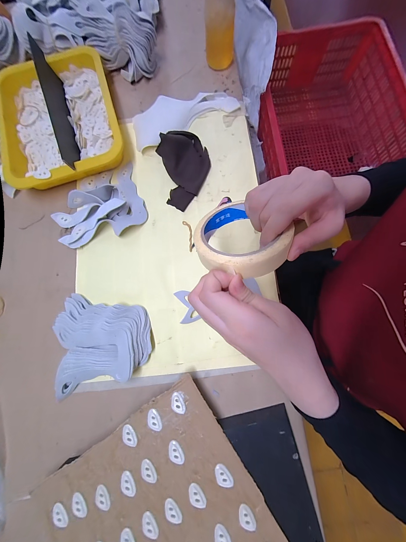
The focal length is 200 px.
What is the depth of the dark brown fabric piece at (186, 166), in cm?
33.6
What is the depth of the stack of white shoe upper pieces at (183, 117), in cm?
37.1
